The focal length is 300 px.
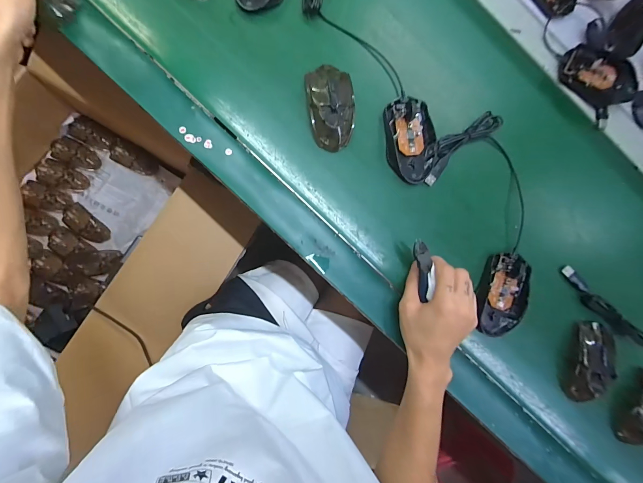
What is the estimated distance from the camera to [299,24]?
39.8 centimetres

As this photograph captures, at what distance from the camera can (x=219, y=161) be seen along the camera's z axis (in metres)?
0.371

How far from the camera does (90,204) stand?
2.387ft

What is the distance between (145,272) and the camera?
582 mm

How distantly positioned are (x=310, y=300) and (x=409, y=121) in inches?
14.62

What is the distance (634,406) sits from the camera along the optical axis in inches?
16.14

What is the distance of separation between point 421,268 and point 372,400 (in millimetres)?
601

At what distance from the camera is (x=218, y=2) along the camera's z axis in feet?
1.268

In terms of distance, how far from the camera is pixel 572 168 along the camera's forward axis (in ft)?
1.420

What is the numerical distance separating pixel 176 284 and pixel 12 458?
1.464 ft

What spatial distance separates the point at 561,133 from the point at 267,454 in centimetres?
57.7

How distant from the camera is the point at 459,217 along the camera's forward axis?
1.349 feet

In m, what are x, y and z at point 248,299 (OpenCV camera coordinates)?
(-0.138, 0.108, 0.554)

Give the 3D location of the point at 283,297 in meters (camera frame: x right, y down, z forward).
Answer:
(-0.074, 0.107, 0.567)

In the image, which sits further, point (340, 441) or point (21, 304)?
point (340, 441)

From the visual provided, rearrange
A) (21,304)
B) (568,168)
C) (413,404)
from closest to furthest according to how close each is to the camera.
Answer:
(21,304)
(413,404)
(568,168)

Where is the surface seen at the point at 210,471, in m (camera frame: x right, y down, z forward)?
(-0.082, 0.170, 0.218)

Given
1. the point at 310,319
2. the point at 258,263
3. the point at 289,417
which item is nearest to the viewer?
the point at 289,417

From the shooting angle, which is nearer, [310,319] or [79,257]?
[310,319]

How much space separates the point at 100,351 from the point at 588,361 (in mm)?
780

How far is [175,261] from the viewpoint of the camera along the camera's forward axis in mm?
601

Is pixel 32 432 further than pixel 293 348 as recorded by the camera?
No

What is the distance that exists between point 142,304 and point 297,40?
1.747 feet
